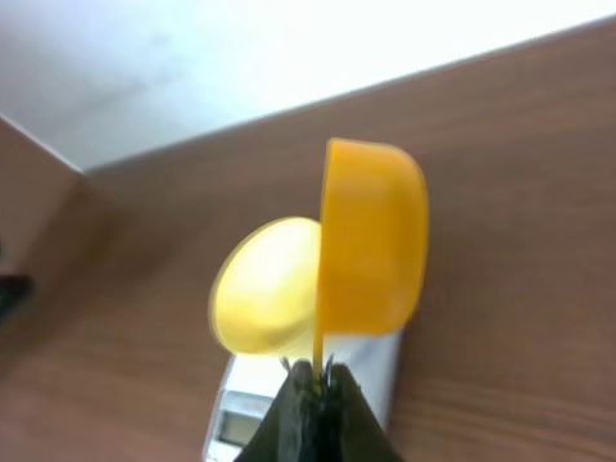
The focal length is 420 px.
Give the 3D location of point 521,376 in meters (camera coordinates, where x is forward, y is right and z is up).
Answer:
(0.274, 0.145, -0.099)

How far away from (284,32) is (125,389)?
0.479 metres

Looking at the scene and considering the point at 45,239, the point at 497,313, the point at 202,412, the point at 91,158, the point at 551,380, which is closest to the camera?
the point at 551,380

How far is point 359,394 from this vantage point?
7.4cm

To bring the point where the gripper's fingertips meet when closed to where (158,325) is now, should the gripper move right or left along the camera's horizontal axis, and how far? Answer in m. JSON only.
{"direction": "left", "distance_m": 0.187}

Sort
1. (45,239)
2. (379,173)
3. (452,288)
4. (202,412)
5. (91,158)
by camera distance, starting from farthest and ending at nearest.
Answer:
(91,158), (45,239), (202,412), (452,288), (379,173)

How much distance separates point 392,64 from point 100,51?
465mm

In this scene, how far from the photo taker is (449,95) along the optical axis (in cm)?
47.6

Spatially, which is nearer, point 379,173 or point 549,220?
point 379,173

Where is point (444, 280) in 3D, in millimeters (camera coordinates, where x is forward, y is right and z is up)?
(347, 116, -42)

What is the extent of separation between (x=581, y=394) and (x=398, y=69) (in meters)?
0.429

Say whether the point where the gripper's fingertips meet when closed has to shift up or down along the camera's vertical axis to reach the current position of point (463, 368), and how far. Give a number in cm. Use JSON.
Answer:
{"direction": "down", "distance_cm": 6.6}

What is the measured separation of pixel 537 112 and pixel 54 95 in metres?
0.823

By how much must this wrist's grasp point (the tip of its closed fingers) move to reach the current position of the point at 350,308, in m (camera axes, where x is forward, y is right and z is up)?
(0.017, 0.008, 0.014)

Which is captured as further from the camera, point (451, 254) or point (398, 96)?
point (398, 96)

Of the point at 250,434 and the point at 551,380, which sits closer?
the point at 551,380

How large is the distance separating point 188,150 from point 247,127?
0.140 meters

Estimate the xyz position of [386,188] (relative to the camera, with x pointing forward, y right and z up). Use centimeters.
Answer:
(11.4, 2.2, 1.2)

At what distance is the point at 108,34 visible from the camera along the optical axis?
2.090ft

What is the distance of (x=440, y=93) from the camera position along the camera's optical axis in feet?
1.600

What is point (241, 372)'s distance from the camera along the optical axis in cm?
37.5

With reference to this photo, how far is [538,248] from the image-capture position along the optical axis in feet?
1.044

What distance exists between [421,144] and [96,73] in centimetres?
57.7

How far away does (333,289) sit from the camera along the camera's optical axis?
111 mm

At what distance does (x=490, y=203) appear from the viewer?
14.39 inches

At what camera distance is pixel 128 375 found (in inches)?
19.57

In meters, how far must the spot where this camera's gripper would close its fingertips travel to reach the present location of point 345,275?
0.029
